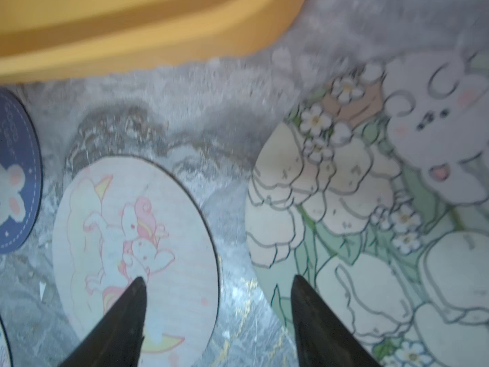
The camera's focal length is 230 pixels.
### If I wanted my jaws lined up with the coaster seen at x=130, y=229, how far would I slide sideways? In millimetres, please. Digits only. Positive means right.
-82

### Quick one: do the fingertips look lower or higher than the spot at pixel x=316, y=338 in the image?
higher

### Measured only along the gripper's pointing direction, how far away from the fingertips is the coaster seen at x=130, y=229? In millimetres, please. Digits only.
90

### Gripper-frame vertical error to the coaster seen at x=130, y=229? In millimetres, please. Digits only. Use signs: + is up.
-53

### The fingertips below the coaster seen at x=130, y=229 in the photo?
yes

